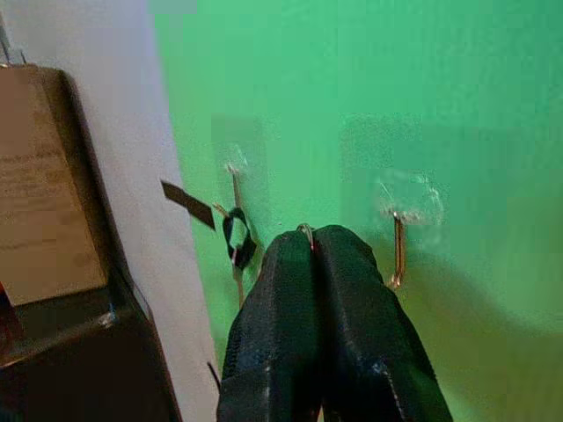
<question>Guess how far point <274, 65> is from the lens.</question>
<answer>About 14.3 centimeters</answer>
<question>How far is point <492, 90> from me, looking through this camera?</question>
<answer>About 8.1 centimeters</answer>
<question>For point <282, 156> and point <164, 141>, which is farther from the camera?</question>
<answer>Point <164, 141></answer>
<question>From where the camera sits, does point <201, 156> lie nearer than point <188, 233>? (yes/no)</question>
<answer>Yes</answer>
